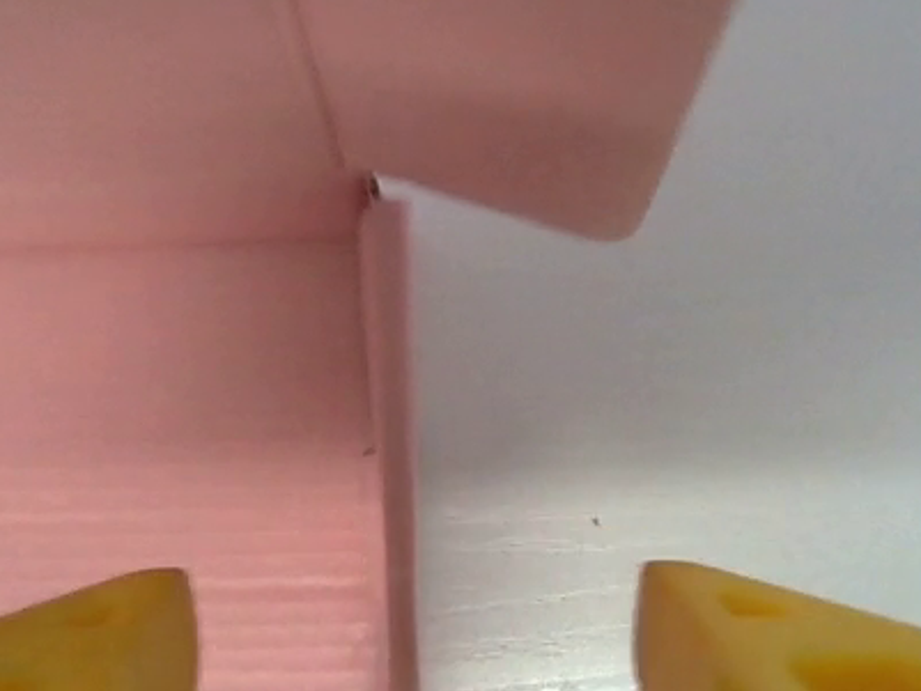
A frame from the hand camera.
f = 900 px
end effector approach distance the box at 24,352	2.5 inches.
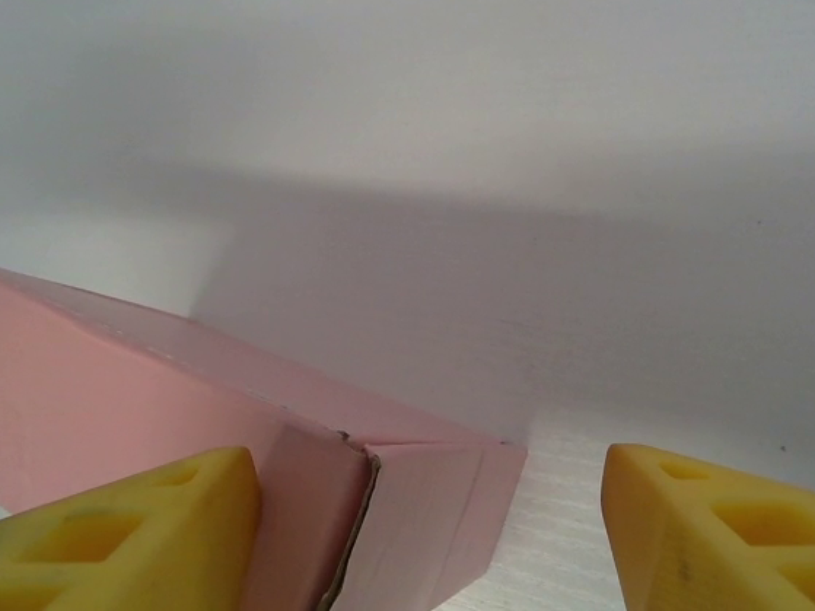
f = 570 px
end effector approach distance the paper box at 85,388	1.0 inches.
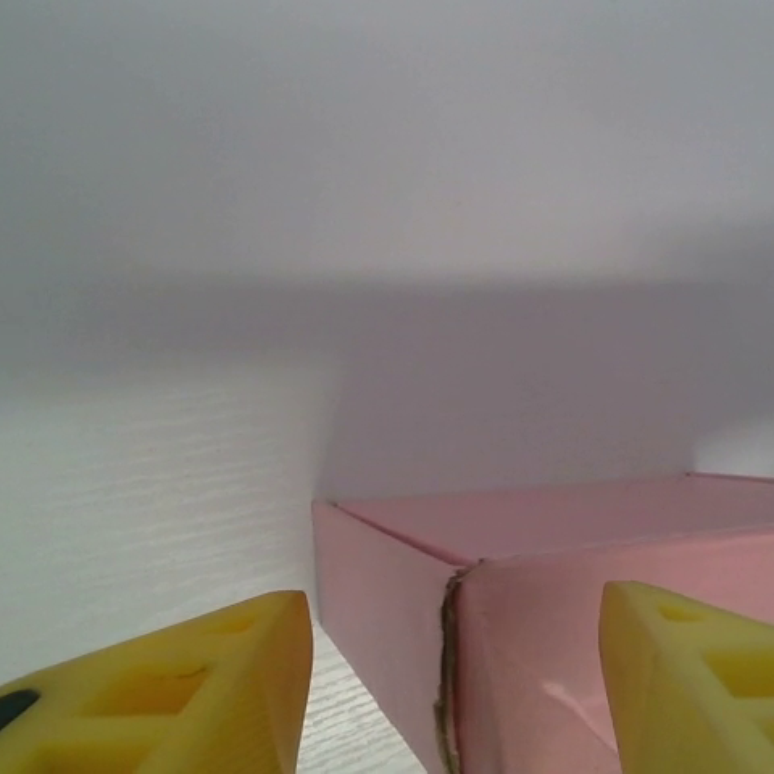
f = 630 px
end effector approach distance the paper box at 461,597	0.5 inches.
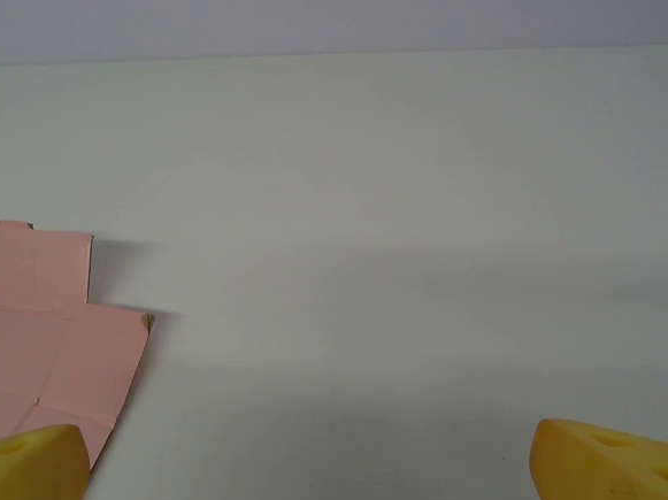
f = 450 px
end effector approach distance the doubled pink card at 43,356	3.9 inches.
